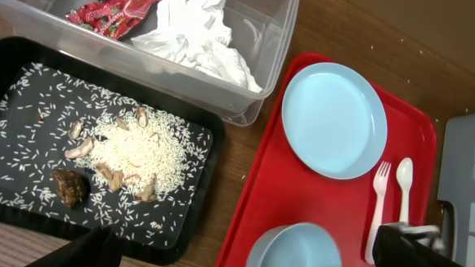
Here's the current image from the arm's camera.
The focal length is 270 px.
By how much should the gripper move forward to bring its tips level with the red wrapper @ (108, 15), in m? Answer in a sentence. The approach-axis offset between the TCP and the red wrapper @ (108, 15) is 0.319 meters.
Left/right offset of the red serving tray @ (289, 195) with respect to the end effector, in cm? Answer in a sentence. Taken left-right from the claw, the red serving tray @ (289, 195) is located 6.1 centimeters to the right.
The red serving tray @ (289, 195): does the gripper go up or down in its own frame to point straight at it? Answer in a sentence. In the gripper's own frame, the vertical direction toward the red serving tray @ (289, 195) is down.
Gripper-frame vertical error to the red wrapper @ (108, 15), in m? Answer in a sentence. In the end effector's frame, the vertical correction needed to align with the red wrapper @ (108, 15) is 0.074 meters up.
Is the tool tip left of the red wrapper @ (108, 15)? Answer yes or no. No.
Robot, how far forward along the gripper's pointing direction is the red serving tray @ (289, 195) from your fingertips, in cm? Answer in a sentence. The forward distance from the fingertips along the gripper's axis to the red serving tray @ (289, 195) is 24.3 centimeters.
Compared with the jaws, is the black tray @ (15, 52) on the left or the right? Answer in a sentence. From the hand's current position, the black tray @ (15, 52) is to the left.
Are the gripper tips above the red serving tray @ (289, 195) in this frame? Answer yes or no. No.
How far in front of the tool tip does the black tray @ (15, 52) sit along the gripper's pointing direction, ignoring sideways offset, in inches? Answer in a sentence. The along-axis distance from the fingertips to the black tray @ (15, 52) works out to 9.8 inches.
